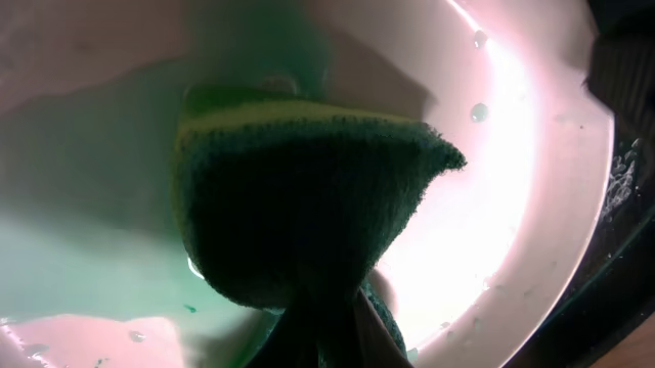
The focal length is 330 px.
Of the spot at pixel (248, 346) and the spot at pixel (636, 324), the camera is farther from the spot at pixel (636, 324).
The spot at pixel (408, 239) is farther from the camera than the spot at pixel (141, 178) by 37 mm.
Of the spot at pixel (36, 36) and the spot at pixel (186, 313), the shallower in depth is the spot at pixel (36, 36).
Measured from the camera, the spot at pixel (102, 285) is 97 mm away.
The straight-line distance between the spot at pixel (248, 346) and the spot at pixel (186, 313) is 27 mm.
